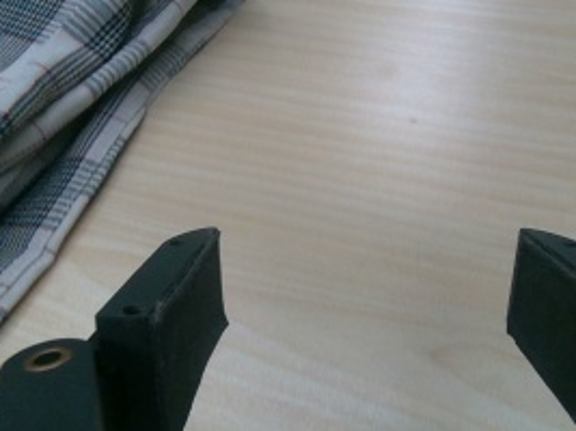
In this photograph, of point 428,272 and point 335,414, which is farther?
point 428,272

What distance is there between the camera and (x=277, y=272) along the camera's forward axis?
0.180 m

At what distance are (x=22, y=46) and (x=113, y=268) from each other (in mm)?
140

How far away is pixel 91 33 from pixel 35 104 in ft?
0.169

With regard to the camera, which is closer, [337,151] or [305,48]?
[337,151]

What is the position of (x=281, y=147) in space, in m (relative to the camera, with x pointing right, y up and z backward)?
(-0.003, 0.032, -0.224)

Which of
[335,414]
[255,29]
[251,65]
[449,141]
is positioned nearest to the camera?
[335,414]

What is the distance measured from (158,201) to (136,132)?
51 mm

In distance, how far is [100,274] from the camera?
0.186 metres

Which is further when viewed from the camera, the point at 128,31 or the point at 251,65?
the point at 251,65

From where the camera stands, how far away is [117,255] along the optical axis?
0.629 feet

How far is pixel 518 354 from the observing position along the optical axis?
5.89 inches

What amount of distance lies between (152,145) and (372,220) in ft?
0.374

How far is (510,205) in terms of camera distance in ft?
0.619

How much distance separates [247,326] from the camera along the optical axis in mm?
166

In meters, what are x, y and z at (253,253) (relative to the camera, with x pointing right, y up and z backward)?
(-0.013, -0.015, -0.186)

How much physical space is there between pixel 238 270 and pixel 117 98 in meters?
0.119

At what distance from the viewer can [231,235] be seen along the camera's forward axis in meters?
0.192

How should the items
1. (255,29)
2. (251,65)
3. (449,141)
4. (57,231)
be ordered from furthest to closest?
1. (255,29)
2. (251,65)
3. (449,141)
4. (57,231)

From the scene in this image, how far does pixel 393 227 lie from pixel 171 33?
17.8 cm

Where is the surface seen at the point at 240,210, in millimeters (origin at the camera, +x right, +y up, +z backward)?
(-20, 2, -201)

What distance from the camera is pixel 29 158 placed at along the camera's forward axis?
0.696 feet

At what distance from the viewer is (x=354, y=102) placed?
0.788 feet
